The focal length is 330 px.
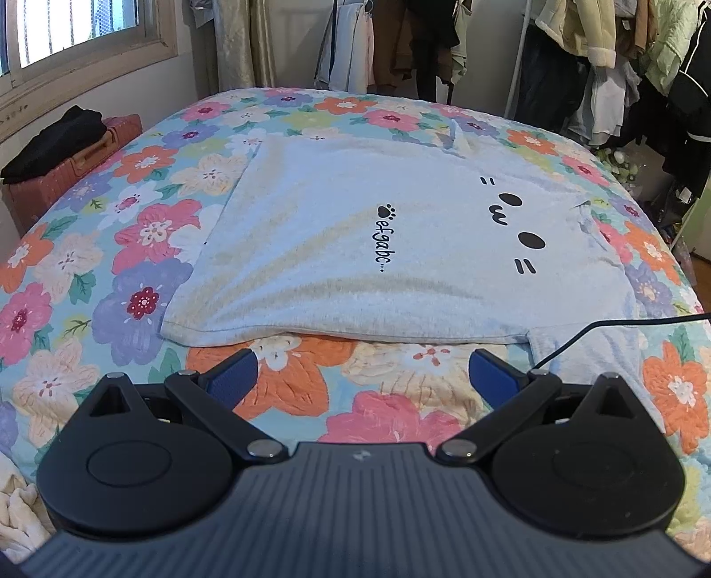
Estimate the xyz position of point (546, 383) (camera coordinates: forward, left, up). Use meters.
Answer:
(0.089, -0.058, -0.028)

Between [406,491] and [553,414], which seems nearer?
[406,491]

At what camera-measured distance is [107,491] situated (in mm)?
41

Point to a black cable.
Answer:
[622,323]

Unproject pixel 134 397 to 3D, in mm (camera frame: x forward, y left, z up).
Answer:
(76, 64, -30)

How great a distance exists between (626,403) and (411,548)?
0.08 meters

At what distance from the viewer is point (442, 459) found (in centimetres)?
6.1

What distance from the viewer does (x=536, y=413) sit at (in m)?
0.08

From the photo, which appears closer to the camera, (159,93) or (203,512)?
(203,512)

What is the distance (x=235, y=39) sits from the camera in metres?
1.16

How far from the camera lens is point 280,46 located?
1.30 metres

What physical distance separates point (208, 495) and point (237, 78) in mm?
1758

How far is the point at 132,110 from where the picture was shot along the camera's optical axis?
1032 millimetres

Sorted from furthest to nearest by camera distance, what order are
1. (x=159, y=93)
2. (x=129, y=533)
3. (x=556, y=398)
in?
(x=159, y=93)
(x=556, y=398)
(x=129, y=533)

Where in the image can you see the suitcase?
(67, 174)

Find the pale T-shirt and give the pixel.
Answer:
(356, 249)

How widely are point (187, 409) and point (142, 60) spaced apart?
5.428 feet

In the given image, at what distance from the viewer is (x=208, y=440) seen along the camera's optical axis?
6.3 cm

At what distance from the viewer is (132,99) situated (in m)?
1.01
